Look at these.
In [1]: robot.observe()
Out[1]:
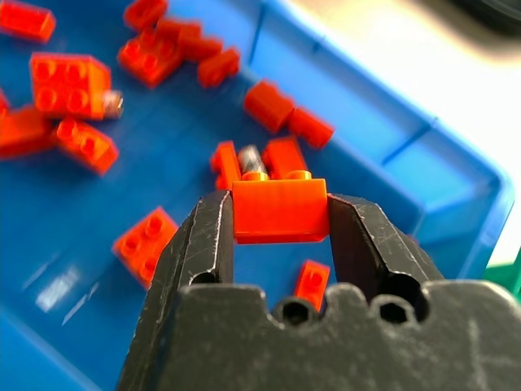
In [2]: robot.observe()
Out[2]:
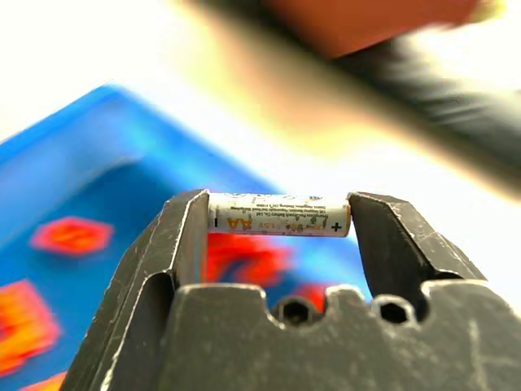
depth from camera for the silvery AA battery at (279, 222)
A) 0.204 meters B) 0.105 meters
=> B
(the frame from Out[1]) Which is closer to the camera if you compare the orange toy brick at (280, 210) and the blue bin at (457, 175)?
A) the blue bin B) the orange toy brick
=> B
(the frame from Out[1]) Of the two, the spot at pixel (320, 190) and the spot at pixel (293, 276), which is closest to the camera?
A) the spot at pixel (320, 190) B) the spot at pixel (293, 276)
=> A
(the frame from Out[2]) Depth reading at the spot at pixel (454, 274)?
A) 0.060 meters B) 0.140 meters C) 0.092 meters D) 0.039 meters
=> A
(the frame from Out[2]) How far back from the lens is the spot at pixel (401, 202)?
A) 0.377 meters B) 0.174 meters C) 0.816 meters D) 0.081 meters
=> D
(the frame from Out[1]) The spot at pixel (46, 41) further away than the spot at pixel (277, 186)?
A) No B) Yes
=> B
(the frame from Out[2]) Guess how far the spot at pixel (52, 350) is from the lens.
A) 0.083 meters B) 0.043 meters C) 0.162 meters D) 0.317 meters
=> C
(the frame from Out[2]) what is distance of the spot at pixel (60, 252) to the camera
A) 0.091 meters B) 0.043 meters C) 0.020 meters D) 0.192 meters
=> D
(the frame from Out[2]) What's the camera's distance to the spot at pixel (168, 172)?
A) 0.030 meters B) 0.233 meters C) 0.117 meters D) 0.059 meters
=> B
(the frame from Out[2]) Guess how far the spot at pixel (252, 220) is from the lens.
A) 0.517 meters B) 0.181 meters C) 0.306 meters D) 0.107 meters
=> D
